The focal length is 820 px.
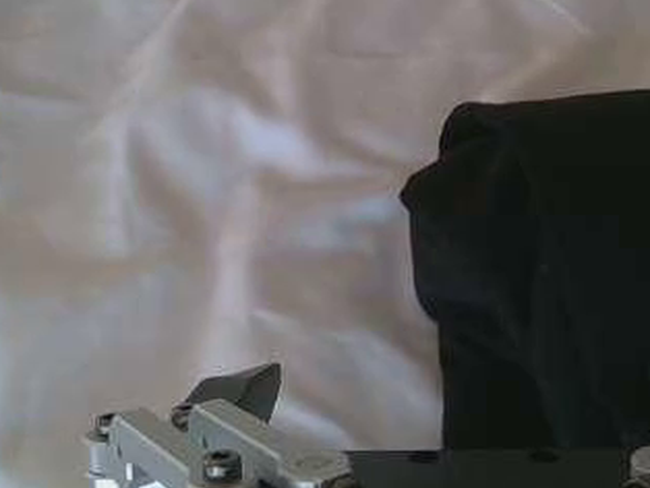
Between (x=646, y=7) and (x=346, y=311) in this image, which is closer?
(x=346, y=311)

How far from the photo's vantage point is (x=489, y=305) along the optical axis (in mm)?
242

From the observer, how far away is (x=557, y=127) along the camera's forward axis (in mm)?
270

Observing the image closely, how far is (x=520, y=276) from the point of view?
0.24 metres

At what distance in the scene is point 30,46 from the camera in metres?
0.39

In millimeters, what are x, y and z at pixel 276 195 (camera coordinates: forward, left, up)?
(303, 17, 18)

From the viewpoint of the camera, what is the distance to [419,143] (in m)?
0.32

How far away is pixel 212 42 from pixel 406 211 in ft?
0.43

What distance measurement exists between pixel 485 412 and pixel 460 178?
7.9cm

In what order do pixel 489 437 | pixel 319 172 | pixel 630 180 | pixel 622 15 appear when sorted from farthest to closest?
1. pixel 622 15
2. pixel 319 172
3. pixel 630 180
4. pixel 489 437

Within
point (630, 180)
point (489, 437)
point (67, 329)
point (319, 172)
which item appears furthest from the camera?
point (319, 172)

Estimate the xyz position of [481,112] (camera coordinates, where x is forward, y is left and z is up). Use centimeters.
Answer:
(28.8, -5.6, 4.7)

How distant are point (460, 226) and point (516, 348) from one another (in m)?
0.04

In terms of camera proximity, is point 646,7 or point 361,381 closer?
point 361,381

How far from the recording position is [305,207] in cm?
29.8

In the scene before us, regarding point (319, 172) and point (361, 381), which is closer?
point (361, 381)

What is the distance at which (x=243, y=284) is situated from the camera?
0.911 feet

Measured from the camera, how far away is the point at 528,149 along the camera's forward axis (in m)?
0.26

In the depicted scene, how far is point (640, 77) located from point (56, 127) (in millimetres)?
245

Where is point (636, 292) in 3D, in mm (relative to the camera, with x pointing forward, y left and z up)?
(230, -90, -14)

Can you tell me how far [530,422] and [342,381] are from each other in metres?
0.06

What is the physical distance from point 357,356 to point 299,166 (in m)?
0.09

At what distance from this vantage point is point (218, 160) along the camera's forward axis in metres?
0.32
